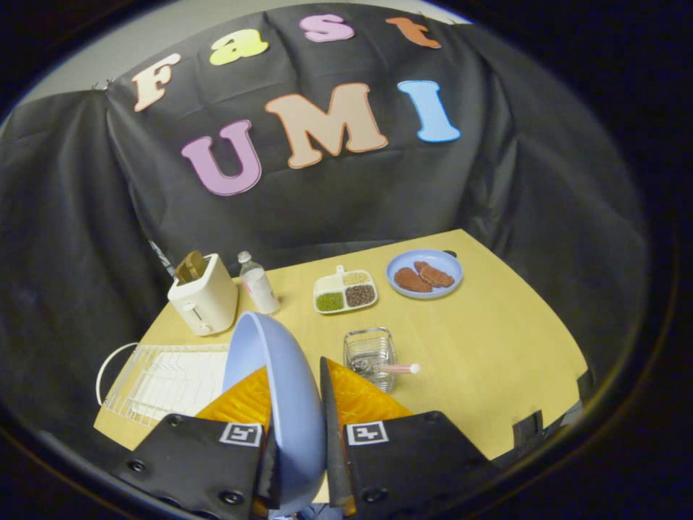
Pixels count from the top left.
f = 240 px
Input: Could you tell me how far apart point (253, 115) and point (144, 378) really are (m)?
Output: 0.983 m
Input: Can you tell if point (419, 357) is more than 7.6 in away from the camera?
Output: yes
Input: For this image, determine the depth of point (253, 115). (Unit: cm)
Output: 62.7 cm
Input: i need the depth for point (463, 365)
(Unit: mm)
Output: 356 mm
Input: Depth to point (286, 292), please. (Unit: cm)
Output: 66.0 cm
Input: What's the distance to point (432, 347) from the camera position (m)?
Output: 0.413 m
